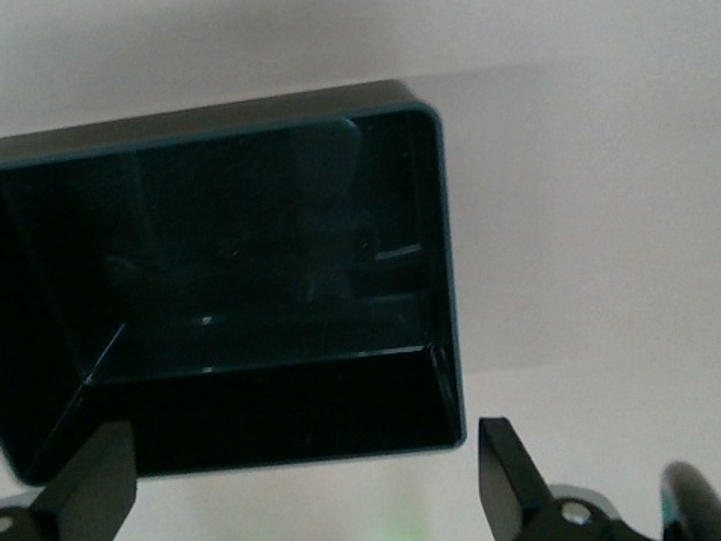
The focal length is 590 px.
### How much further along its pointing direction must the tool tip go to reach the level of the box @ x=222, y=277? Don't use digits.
two hundred eighty millimetres

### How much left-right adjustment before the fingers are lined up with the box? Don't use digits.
left seventy-nine millimetres

